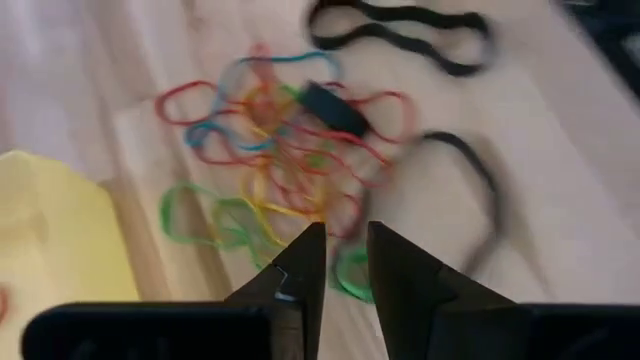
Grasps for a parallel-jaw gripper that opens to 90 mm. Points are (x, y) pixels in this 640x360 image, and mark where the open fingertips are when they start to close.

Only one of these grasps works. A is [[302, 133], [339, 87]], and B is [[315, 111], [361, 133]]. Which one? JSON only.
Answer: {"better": "A", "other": "too_narrow"}

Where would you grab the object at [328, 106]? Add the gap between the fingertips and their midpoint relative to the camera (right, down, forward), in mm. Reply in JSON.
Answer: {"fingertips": [[316, 141], [350, 96]], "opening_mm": 43, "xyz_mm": [8, -47, 242]}

